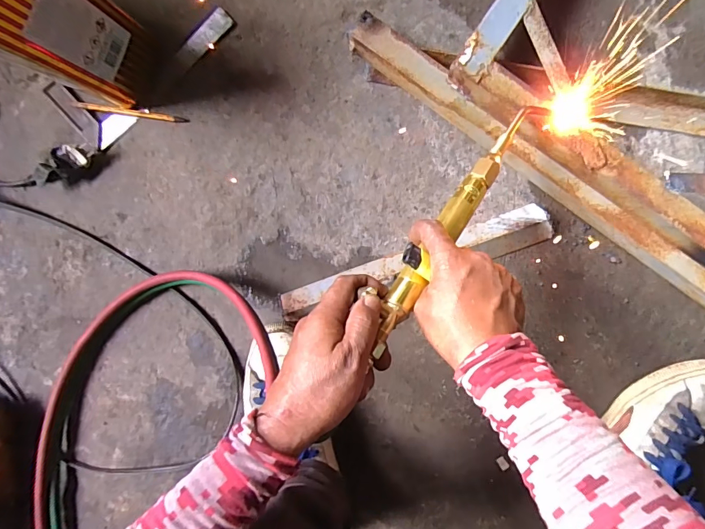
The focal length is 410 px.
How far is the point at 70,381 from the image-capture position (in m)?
0.583

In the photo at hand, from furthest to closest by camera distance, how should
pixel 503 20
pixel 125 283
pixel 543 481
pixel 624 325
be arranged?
1. pixel 125 283
2. pixel 624 325
3. pixel 503 20
4. pixel 543 481

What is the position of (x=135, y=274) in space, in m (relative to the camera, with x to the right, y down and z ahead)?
(-0.289, 0.013, 0.586)

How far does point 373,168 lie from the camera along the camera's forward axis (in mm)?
559

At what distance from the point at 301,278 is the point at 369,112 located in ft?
0.802

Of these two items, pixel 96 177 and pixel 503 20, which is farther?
pixel 96 177

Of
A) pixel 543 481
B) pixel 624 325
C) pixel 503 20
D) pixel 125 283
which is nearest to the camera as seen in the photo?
pixel 543 481

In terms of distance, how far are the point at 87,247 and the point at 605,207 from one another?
0.692 meters

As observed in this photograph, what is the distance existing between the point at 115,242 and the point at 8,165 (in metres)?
0.172

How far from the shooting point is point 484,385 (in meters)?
0.280

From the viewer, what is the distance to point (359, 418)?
0.563 m

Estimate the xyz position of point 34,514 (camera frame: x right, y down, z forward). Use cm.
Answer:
(-41.6, 33.0, 58.5)

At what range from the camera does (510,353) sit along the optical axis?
11.19 inches

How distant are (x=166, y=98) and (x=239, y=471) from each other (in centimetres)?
49.4

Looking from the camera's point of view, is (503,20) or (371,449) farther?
(371,449)

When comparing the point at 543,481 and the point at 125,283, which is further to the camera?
the point at 125,283

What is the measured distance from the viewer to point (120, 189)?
0.584m

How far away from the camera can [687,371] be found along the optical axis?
0.448 meters

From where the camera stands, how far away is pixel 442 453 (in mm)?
559

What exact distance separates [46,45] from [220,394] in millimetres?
433

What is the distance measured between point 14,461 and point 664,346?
891mm

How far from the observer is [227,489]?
266mm

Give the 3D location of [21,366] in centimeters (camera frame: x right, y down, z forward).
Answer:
(-44.9, 14.0, 60.8)
